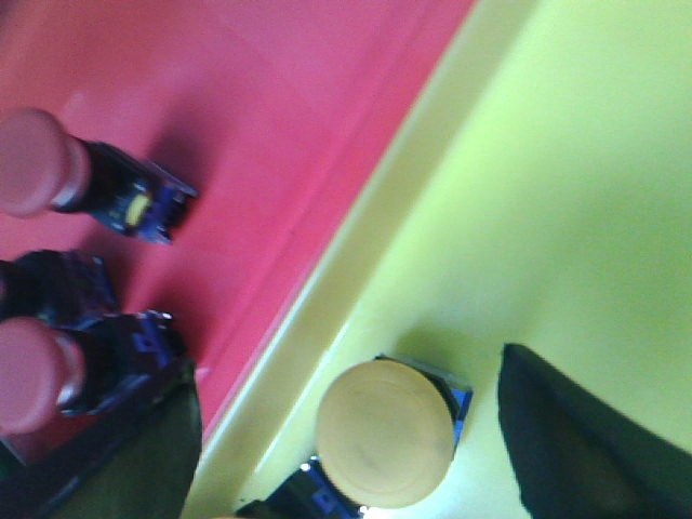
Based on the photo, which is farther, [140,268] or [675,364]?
[140,268]

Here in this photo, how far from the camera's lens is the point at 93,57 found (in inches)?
11.16

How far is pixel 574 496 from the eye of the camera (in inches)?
3.23

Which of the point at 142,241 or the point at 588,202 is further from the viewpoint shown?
the point at 142,241

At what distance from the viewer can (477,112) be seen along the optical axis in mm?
219

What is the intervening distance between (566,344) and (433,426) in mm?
82

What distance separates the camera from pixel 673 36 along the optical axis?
0.20 metres

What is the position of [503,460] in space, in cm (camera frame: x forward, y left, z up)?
(20.3, -6.1, -8.0)

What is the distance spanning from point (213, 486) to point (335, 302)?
0.298 feet

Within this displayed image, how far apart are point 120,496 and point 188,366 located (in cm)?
3.4

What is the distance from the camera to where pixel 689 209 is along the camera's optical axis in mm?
192

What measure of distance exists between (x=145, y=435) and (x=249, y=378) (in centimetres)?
12.3

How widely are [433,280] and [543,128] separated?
0.243 feet

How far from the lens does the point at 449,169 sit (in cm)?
22.1

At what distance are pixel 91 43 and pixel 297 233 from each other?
17.4 cm

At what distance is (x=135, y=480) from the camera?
82mm

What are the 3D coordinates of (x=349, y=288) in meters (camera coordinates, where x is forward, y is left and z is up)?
(0.223, -0.003, -0.017)

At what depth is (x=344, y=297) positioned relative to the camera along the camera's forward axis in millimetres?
224

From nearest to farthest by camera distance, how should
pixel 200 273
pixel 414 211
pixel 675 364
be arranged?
1. pixel 675 364
2. pixel 414 211
3. pixel 200 273

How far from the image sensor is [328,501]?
19.4cm

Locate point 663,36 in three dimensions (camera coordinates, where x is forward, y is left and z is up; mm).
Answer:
(202, -121, 79)

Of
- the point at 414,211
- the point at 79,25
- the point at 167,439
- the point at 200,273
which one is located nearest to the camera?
the point at 167,439

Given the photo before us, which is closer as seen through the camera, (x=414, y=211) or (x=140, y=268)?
(x=414, y=211)
